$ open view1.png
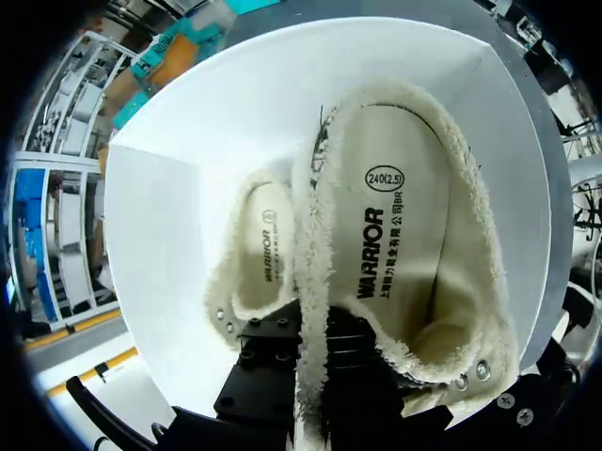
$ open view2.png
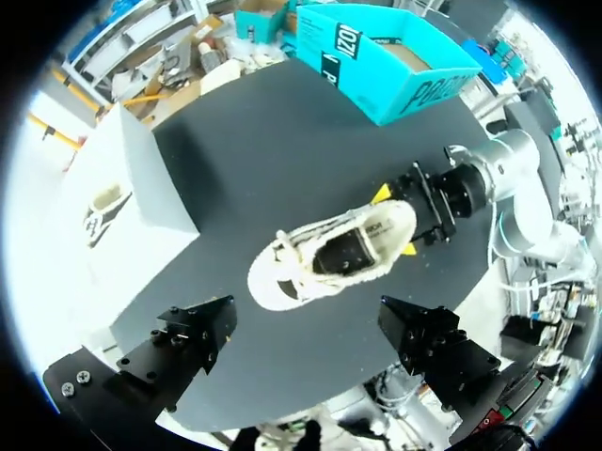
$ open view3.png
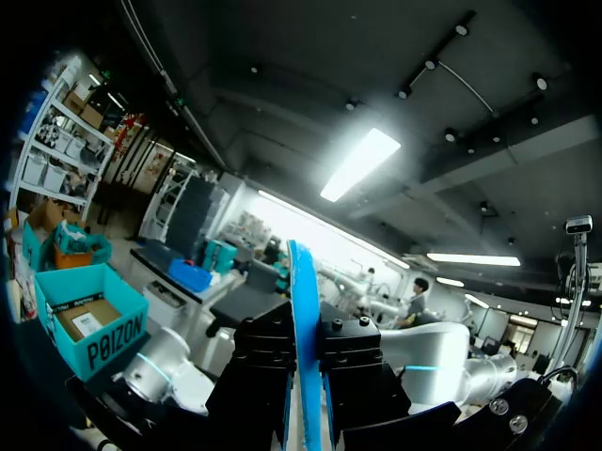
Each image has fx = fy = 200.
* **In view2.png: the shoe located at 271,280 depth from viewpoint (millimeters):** 238
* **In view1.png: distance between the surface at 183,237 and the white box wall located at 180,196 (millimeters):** 48
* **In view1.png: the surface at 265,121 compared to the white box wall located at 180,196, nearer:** surface at 265,121
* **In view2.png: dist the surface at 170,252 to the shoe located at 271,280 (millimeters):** 177
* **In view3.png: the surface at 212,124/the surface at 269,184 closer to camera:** surface at 212,124
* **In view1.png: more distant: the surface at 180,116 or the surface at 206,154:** surface at 206,154
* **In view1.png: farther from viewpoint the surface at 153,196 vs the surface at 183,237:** surface at 183,237
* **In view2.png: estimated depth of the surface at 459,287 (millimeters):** 310
